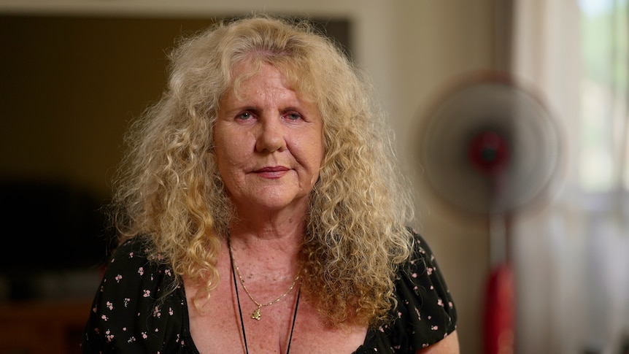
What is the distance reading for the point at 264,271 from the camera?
152cm

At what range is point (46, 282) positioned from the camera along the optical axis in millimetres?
3584

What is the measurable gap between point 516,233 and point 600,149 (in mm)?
619

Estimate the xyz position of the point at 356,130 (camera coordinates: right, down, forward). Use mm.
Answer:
(96, -107, 1539)

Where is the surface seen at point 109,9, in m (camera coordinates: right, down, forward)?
(-1.10, -0.90, 3.59)

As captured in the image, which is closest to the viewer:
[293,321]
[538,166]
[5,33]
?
[293,321]

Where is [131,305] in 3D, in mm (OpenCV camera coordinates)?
(-389, 273, 1430)

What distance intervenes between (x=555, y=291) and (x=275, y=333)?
2176 mm

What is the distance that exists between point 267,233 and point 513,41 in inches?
92.5

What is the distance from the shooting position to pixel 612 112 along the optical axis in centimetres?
290

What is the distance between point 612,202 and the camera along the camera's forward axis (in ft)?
9.67

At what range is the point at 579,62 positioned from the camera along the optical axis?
3094mm

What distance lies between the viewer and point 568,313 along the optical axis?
3154 mm

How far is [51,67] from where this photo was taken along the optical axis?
3.52 meters

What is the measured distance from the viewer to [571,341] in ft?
10.3

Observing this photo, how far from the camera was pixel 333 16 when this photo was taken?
370cm

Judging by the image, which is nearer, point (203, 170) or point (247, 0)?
point (203, 170)

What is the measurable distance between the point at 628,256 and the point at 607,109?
2.10ft

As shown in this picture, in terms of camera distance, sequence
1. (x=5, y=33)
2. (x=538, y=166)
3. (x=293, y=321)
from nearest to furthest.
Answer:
(x=293, y=321), (x=538, y=166), (x=5, y=33)

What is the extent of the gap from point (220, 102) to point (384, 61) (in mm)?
2468

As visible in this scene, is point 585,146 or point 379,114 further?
point 585,146

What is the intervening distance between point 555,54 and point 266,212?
222cm

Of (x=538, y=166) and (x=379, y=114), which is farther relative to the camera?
(x=538, y=166)
